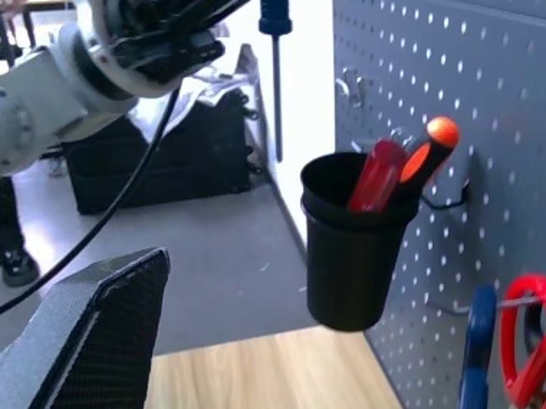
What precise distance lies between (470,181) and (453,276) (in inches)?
3.11

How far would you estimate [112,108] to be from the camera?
36.0 centimetres

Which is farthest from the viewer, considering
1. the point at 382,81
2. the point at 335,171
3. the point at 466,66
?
the point at 382,81

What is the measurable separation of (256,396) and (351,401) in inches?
3.91

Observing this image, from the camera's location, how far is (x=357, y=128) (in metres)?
0.57

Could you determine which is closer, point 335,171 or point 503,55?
point 503,55

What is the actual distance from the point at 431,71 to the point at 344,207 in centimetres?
11.1

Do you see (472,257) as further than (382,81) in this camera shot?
No

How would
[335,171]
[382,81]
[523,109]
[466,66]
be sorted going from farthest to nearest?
1. [382,81]
2. [335,171]
3. [466,66]
4. [523,109]

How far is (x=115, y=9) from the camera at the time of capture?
1.021 ft

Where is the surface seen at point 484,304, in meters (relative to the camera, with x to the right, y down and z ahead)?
(0.086, 0.041, 0.222)

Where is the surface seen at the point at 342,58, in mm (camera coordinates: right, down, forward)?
(72, -151, 587)

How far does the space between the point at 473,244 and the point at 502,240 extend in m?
0.04

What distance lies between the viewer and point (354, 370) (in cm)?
60.6

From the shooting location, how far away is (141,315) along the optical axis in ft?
0.29

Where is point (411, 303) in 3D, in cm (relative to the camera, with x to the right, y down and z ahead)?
(12.4, 8.9, 49.5)

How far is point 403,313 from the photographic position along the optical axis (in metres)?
0.52

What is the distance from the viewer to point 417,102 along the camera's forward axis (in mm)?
414

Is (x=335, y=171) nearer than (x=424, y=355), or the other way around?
(x=335, y=171)

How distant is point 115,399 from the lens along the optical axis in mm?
77

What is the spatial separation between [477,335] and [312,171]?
0.19 meters

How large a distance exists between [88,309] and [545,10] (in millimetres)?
259

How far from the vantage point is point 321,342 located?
0.66m
